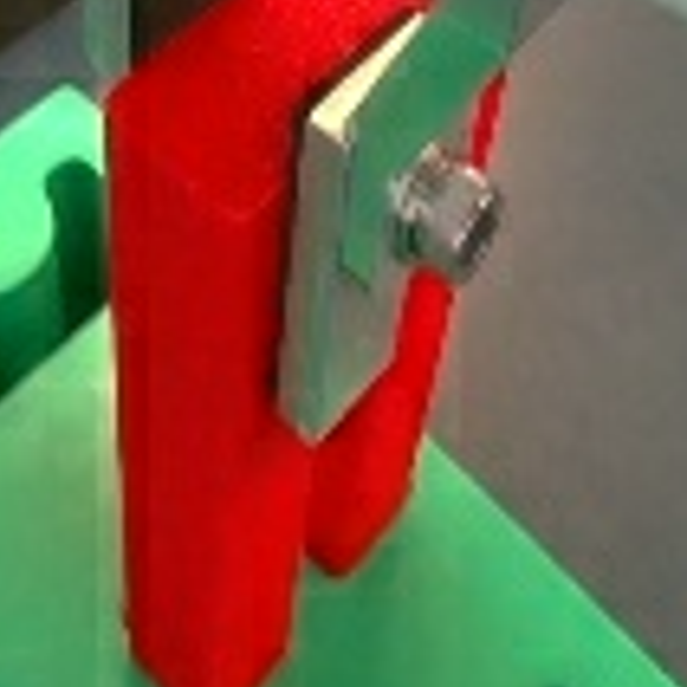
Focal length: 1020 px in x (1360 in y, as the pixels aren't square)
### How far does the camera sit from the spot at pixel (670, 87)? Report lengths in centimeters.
approx. 39.2 cm

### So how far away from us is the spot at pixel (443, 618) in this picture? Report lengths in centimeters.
approx. 21.2 cm

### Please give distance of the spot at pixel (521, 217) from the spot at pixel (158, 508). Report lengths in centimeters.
approx. 21.4 cm

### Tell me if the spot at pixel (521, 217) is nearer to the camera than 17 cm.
no

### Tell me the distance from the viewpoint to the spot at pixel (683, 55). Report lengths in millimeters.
approx. 402 mm

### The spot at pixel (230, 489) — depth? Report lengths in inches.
approx. 5.8 in

